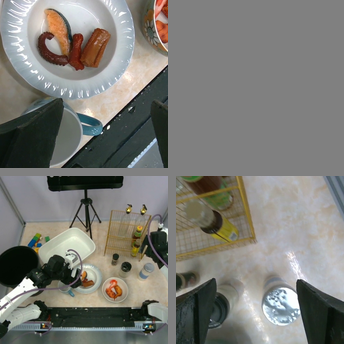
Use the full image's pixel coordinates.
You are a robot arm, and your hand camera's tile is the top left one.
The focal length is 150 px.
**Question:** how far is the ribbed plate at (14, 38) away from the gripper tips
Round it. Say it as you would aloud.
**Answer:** Seventeen centimetres.

